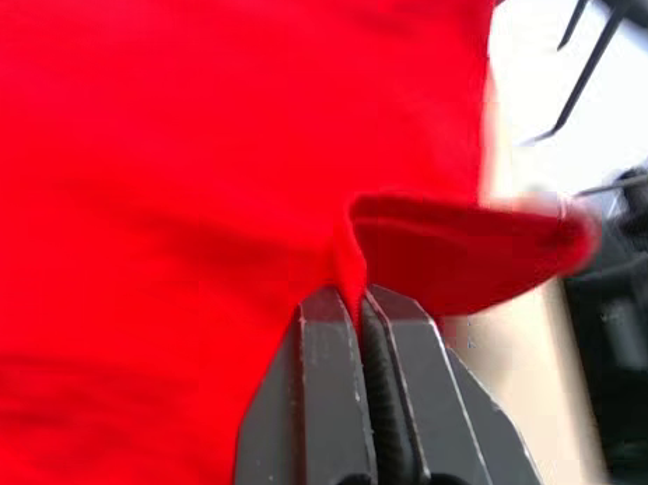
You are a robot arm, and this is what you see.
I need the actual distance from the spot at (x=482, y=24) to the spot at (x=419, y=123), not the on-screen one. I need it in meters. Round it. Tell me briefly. 0.08 m
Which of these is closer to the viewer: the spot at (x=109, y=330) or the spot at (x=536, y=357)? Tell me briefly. It looks like the spot at (x=109, y=330) is nearer.
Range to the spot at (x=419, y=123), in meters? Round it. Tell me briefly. It's roughly 0.20 m from the lens.
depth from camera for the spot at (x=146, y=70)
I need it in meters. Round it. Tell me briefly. The spot at (x=146, y=70) sits about 0.18 m away.
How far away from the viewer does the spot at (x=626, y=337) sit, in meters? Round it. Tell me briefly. Approximately 0.35 m.
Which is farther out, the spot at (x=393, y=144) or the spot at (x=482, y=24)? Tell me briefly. The farther one is the spot at (x=482, y=24).
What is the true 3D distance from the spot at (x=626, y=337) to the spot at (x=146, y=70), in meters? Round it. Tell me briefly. The distance is about 0.32 m.
